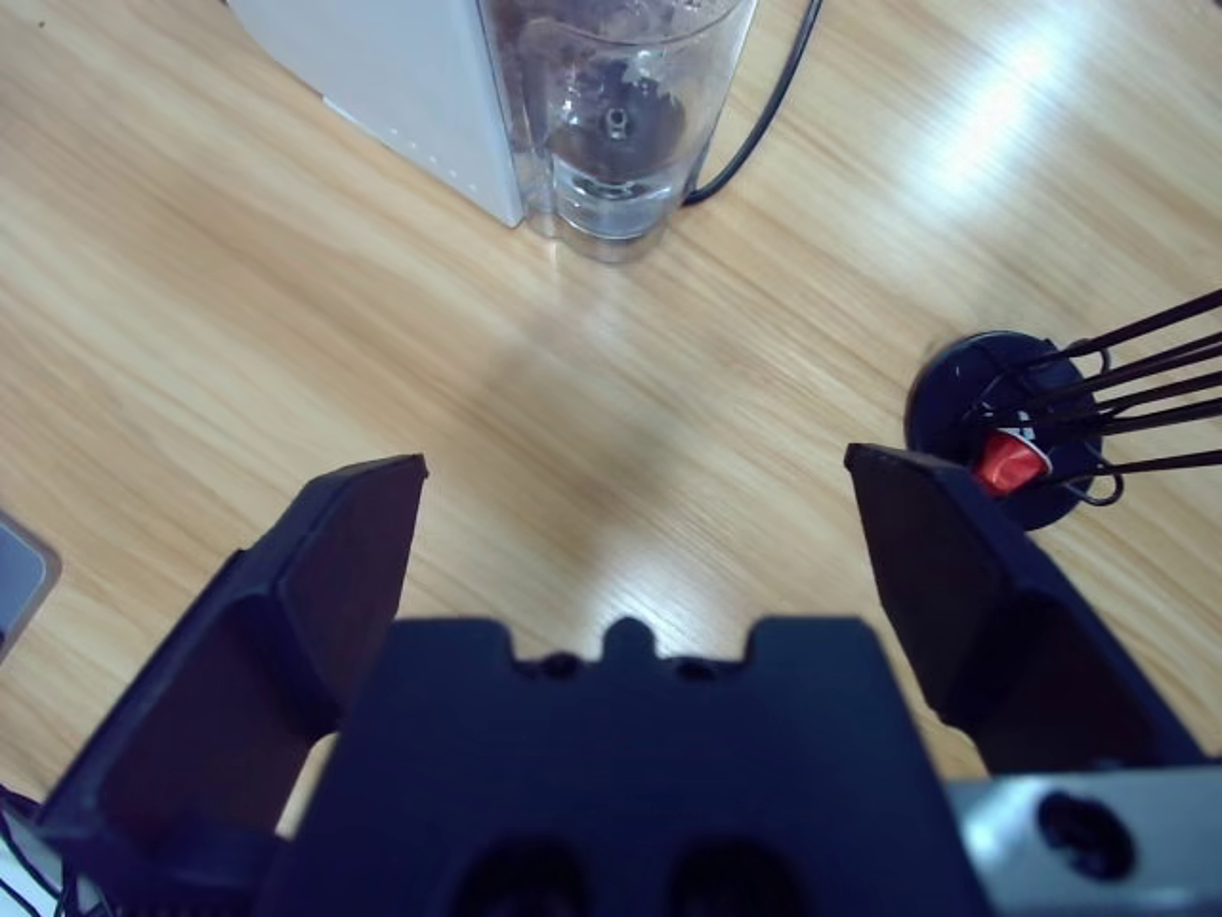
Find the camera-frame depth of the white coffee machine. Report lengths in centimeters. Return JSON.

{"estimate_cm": 20.1}

